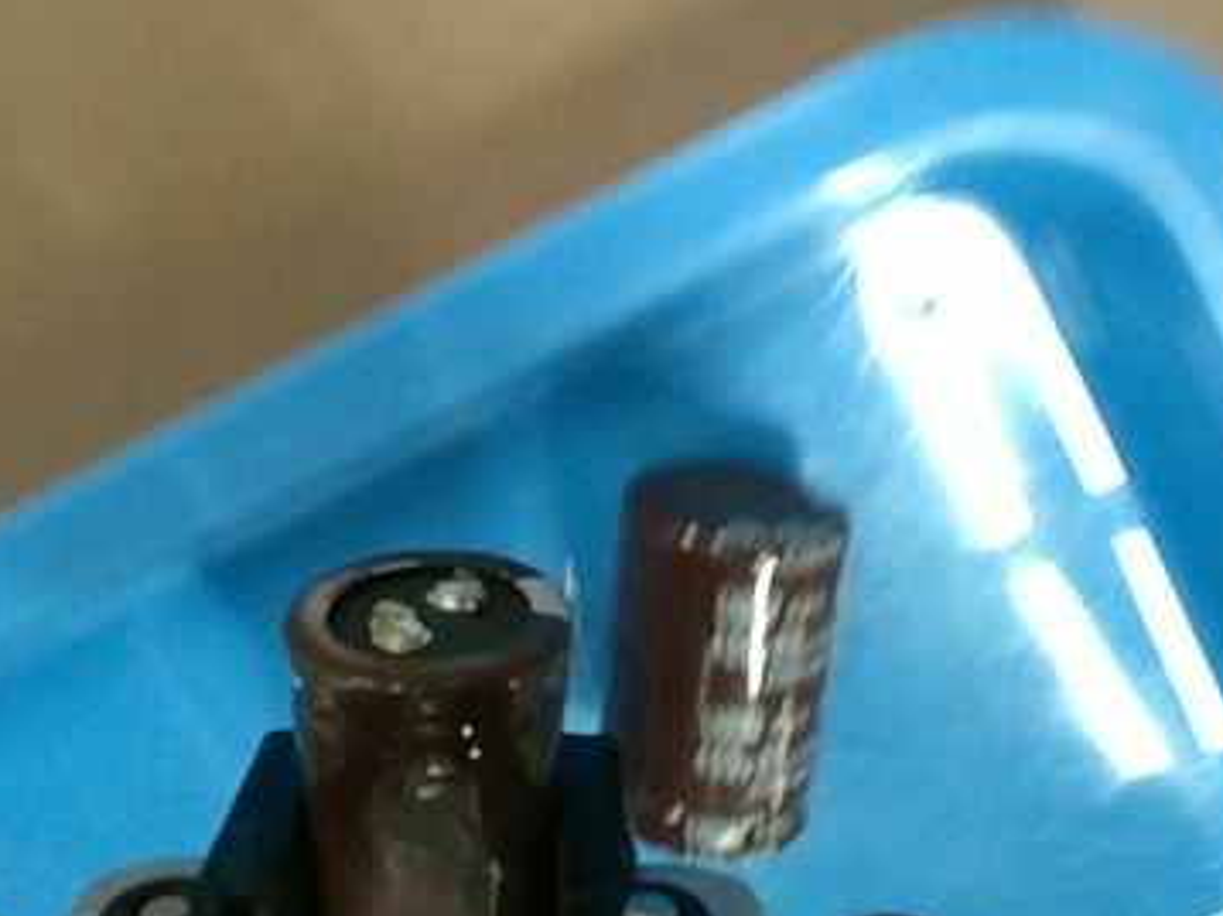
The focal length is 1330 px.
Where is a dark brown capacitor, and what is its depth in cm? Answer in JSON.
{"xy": [432, 709], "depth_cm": 12.5}
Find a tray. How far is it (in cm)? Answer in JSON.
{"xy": [1057, 213], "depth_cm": 16.1}
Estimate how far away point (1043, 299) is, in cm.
17.5
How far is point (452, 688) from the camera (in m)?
0.12
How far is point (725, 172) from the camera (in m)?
0.14
